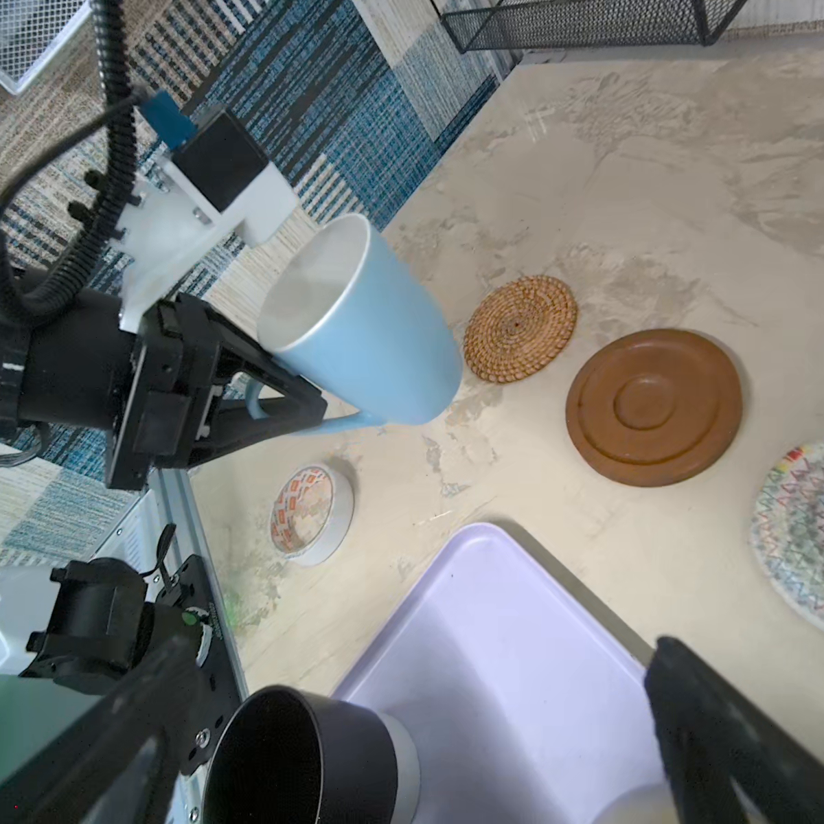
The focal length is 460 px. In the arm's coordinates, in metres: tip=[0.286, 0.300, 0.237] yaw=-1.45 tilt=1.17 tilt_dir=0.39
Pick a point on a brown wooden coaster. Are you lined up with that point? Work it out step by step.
Brown wooden coaster: pixel (653, 410)
Going straight down, the gripper lands at: (649, 736)
Error right in the picture ≈ 0.051 m
Error up in the picture ≈ 0.174 m
Picture right, in the arm's axes = (cos(yaw), sin(yaw)) = (cos(-1.45), sin(-1.45)) = (0.121, -0.993)
Picture up, in the arm's axes = (-sin(yaw), cos(yaw)) = (0.993, 0.121)
Move = error right · picture right + error up · picture up = 0.051 · (0.121, -0.993) + 0.174 · (0.993, 0.121) = (0.179, -0.030) m
Goal = tip + move = (0.286, 0.300) + (0.179, -0.030) = (0.465, 0.270) m
Distance to move = √(0.179² + (-0.030)²) = 0.181 m
Lined up (within 0.02 m)? 0.181 ≥ 0.02, so no
